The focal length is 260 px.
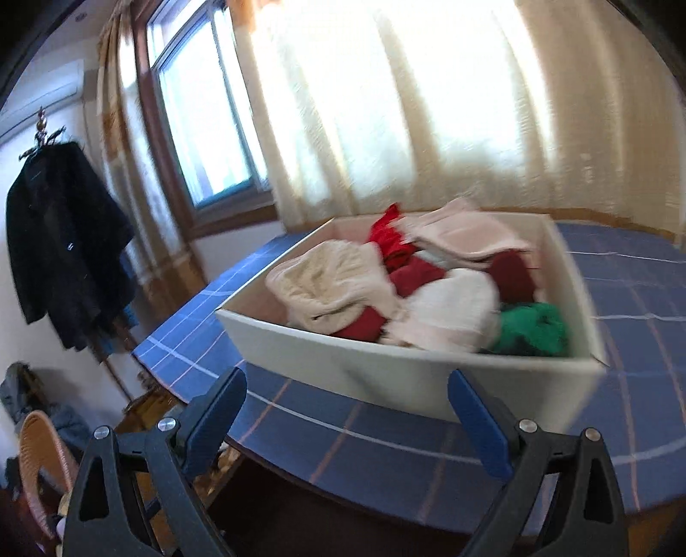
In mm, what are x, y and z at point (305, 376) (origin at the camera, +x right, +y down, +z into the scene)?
(-37, 73, 226)

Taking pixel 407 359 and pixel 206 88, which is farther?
pixel 206 88

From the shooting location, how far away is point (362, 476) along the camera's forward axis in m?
0.146

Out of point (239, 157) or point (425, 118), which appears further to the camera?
point (239, 157)

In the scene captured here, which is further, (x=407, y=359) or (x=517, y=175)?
(x=517, y=175)

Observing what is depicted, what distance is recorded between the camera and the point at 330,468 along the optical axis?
0.156m

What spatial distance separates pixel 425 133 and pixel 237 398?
1.869ft

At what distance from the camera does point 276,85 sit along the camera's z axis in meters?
0.503

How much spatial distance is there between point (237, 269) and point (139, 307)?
1.054 m

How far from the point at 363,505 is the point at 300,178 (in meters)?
0.723

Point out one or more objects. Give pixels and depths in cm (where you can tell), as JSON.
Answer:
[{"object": "wicker basket", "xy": [39, 463]}, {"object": "white drawer box", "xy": [412, 381], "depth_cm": 15.8}, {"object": "dark coat", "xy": [69, 244]}]

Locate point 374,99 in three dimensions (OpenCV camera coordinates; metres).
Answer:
(0.059, -0.423, 0.451)

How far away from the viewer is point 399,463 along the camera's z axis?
0.147 metres

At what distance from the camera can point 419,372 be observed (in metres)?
0.149

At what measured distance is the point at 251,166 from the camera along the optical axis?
0.832 m

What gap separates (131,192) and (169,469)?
1495 millimetres

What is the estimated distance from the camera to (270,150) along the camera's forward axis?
2.062ft

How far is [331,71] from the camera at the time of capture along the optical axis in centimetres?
43.7
